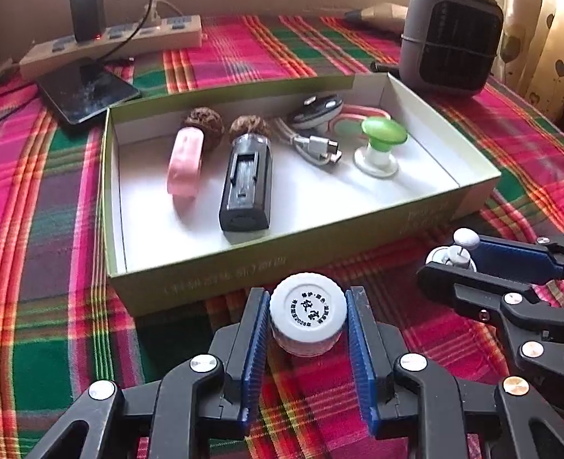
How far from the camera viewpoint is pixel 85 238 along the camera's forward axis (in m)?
0.182

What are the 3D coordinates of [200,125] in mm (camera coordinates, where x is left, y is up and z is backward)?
(55, 69, -218)

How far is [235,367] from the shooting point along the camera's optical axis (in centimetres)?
8.2

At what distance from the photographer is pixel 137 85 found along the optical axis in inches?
11.91

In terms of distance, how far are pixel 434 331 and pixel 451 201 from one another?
0.262 feet

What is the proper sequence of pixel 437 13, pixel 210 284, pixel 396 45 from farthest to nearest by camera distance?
pixel 396 45 → pixel 437 13 → pixel 210 284

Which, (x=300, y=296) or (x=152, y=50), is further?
(x=152, y=50)

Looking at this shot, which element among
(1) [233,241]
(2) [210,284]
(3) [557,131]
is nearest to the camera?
(2) [210,284]

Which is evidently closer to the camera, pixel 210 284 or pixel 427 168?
pixel 210 284

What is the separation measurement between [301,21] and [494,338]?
528 mm

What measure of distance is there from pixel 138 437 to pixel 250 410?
0.030m

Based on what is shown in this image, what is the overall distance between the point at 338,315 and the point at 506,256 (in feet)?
0.303

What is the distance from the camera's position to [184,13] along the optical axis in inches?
18.34

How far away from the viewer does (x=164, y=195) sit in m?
0.207

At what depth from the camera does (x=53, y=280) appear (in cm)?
16.2

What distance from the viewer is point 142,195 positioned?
205 mm

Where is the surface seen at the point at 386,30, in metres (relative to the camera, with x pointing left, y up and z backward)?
(-0.170, 0.329, -0.477)

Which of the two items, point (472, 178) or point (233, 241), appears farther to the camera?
point (472, 178)

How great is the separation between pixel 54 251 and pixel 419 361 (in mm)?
199

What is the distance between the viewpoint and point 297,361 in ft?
0.489

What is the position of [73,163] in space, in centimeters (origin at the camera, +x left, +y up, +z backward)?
(16.0, 4.8, -22.3)

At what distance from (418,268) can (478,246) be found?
0.045 meters

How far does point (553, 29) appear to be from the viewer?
0.561m
